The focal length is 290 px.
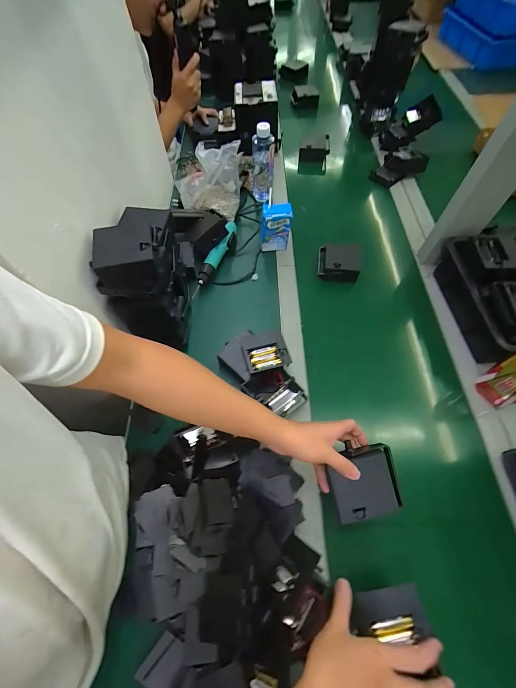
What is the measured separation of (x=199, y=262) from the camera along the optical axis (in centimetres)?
70.2

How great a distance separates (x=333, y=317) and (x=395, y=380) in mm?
315

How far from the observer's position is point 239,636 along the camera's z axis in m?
0.366

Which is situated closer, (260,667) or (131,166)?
(260,667)

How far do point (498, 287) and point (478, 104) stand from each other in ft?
3.518

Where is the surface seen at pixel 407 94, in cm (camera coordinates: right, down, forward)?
(47.8, -79.5, 95.6)

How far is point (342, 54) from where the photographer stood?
1.512 m

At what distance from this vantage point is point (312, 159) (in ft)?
3.207

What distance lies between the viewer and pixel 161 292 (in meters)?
0.477

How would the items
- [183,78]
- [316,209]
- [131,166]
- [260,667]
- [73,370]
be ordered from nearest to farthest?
[73,370] < [260,667] < [131,166] < [183,78] < [316,209]

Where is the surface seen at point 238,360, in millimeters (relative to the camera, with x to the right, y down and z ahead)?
(-37, 32, 558)

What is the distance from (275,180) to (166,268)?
2.685 ft

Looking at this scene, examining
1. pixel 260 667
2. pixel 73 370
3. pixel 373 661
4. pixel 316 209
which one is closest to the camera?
pixel 73 370

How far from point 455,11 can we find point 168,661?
2671mm

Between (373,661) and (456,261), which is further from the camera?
(456,261)

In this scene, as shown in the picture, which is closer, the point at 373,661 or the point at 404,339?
the point at 373,661

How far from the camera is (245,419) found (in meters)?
0.370

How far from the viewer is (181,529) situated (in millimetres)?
405

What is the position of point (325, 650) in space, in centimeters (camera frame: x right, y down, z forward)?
(7.1, 32.4, 30.8)

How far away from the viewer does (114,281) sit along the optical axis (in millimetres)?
439

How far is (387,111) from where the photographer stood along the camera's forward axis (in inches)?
40.00

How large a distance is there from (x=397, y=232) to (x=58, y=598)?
1.091 m

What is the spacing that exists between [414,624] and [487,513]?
0.219 m
